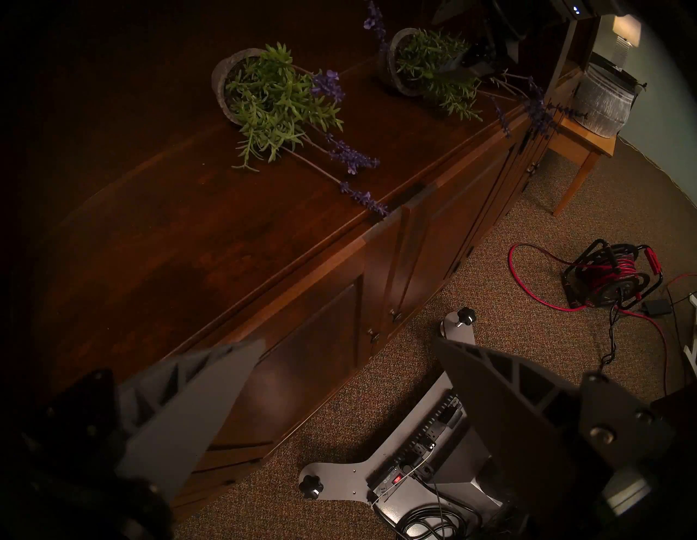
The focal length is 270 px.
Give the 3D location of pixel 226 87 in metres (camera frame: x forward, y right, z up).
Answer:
(0.280, -0.143, 0.218)

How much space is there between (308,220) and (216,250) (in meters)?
0.090

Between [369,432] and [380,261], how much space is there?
0.716 meters

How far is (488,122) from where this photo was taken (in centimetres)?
35.9

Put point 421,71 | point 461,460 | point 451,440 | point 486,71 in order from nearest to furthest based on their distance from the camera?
point 486,71 < point 421,71 < point 461,460 < point 451,440

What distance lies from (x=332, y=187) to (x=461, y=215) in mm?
304

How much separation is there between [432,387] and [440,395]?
0.033m

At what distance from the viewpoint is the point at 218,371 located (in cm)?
8.4

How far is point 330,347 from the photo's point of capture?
0.408 metres

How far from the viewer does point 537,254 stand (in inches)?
45.16

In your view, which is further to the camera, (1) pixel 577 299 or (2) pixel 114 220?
(1) pixel 577 299

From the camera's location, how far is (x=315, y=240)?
0.799 feet

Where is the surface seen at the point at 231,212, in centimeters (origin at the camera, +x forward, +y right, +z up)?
(26.2, -11.9, 6.0)

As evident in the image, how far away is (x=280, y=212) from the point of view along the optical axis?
0.859ft

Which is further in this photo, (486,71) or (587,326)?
(587,326)

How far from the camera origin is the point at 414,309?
30.91 inches

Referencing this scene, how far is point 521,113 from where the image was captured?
0.403 meters
